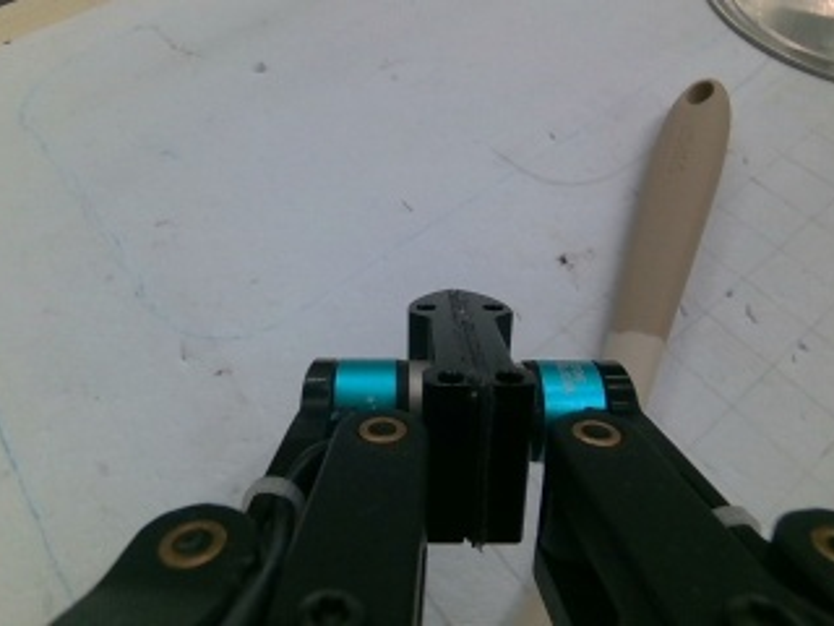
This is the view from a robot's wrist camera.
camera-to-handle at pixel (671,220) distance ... 184 mm
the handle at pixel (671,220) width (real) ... 22 mm
